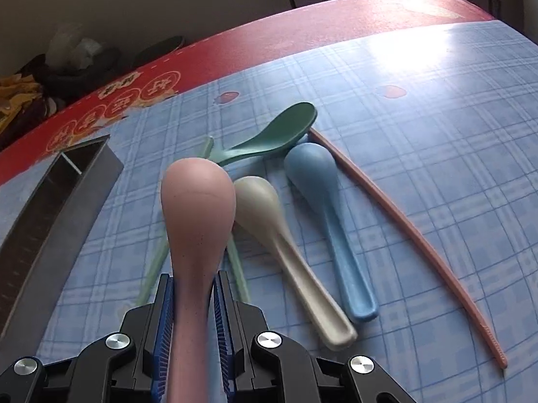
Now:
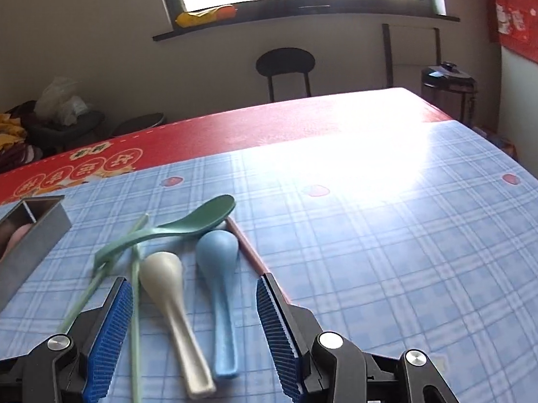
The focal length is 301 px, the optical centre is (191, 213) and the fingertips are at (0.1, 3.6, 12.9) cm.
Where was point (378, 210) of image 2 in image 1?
[460, 111]
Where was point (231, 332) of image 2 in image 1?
[354, 261]
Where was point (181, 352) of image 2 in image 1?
[303, 294]
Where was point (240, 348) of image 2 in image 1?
[368, 280]
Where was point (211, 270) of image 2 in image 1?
[312, 189]
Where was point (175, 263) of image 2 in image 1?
[266, 186]
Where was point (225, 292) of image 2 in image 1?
[335, 213]
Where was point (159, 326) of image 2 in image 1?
[267, 265]
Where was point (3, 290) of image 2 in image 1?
[63, 256]
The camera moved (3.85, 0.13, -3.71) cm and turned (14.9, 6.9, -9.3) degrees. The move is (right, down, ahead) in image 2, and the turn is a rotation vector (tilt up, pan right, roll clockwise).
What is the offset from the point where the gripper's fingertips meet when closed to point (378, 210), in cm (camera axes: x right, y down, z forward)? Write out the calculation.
Match in image 1: (460, 111)
Lens distortion: too large to triangulate
Estimated depth ≈ 23.9 cm
Right of the camera ≈ 17.2 cm
Down from the camera ≈ -0.3 cm
From the fingertips = (right, down, depth) − fingertips = (17.2, -0.3, 23.9) − (0.1, 3.6, 12.9) = (17.1, -3.9, 11.0) cm
Between the fingers? no
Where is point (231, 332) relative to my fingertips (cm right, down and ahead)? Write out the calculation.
Match in image 1: (354, 261)
Lens distortion: too large to triangulate
Estimated depth ≈ 17.9 cm
Right of the camera ≈ 2.5 cm
Down from the camera ≈ 7.6 cm
From the fingertips = (right, down, depth) − fingertips = (2.5, 7.6, 17.9) − (0.1, 3.6, 12.9) = (2.4, 4.0, 5.0) cm
Between the fingers? no
